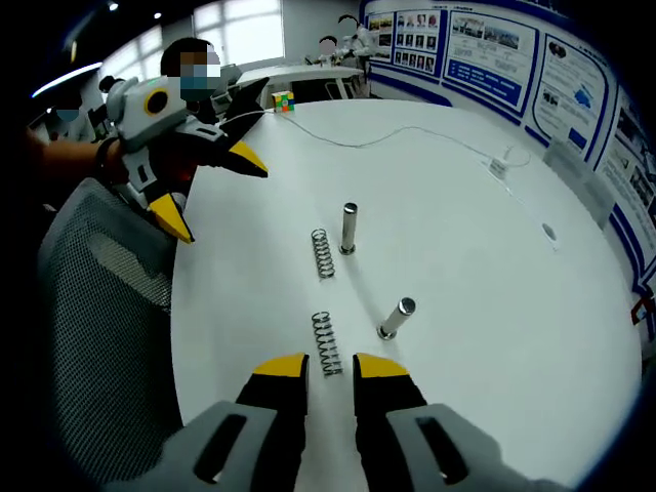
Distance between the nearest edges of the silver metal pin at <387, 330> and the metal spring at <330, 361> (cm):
3.7 centimetres
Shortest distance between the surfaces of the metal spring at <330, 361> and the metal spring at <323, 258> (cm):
3.5 centimetres
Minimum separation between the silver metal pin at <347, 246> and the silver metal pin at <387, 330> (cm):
8.0 centimetres
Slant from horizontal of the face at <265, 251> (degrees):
0 deg
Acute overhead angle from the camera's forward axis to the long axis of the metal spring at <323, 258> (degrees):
11 deg
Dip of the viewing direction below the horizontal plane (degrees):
52 deg
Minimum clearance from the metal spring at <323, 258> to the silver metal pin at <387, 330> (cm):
6.5 centimetres
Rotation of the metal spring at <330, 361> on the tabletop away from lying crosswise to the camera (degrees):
77 deg
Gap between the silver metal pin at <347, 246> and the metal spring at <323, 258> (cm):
1.0 centimetres
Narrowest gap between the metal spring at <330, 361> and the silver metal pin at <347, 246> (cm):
6.3 centimetres
